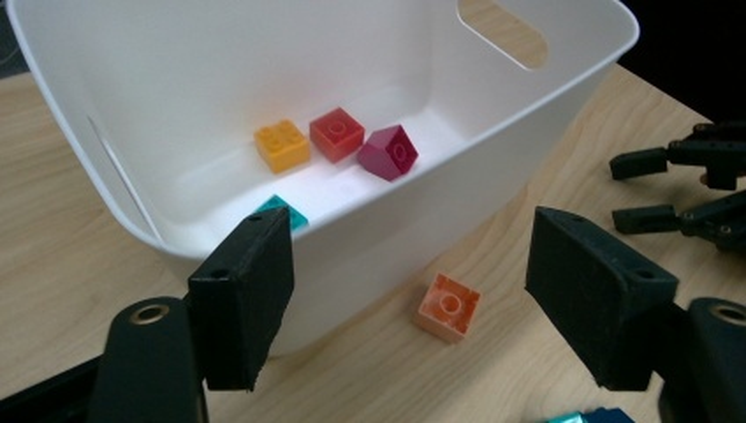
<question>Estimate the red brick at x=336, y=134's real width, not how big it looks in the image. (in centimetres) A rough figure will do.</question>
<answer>4 cm.</answer>
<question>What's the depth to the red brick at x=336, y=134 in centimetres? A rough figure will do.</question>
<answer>29 cm.</answer>
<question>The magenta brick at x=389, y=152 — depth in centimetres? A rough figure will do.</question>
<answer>28 cm.</answer>
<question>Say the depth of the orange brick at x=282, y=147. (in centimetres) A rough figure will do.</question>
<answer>28 cm.</answer>
